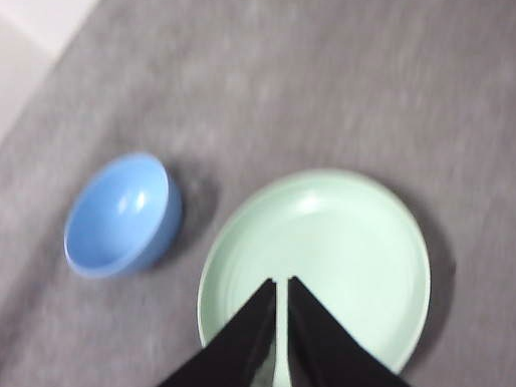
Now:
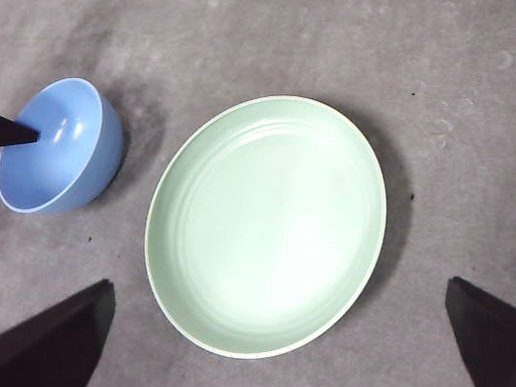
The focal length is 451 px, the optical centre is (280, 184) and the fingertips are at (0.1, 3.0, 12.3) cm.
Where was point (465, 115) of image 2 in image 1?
[501, 195]
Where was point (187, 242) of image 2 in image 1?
[236, 307]
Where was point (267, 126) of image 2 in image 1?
[313, 201]
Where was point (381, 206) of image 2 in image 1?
[425, 273]
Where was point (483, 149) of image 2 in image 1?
out of view
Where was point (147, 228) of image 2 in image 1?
[199, 292]
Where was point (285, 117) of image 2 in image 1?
[330, 194]
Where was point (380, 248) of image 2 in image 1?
[426, 313]
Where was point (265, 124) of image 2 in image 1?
[311, 200]
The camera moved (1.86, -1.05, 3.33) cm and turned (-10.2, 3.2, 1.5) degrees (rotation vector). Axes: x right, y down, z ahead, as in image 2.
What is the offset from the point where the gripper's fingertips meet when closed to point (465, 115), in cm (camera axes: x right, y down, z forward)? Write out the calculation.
Same point in image 1: (501, 195)
Lens distortion: small
Without the rotation = (501, 195) rotated by (10.2, -3.2, -1.5) degrees = (472, 109)
Disparity in x = 472 − 465 = 7 px, too small to triangulate
Depth ≈ 32.3 cm
Right of the camera = (x − centre x) × depth / focal length = (465 − 280) × 32.3 / 451 = 13.2 cm
Down from the camera = (y − centre y) × depth / focal length = (115 − 184) × 32.3 / 451 = -4.9 cm
From the fingertips = (right, down, depth) − fingertips = (13.2, -4.9, 32.3) − (0.1, 3.0, 12.3) = (13.1, -7.9, 20.0) cm
Between the fingers? no
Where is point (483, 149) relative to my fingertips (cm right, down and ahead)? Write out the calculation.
Same point in image 1: out of view, so can't triangulate
Depth ≈ 30.9 cm
Right of the camera = (x − centre x) × depth / focal length = (483 − 280) × 30.9 / 451 = 13.9 cm
Down from the camera = (y − centre y) × depth / focal length = (149 − 184) × 30.9 / 451 = -2.4 cm
From the fingertips = (right, down, depth) − fingertips = (13.9, -2.4, 30.9) − (0.1, 3.0, 12.3) = (13.8, -5.4, 18.6) cm
Between the fingers? no
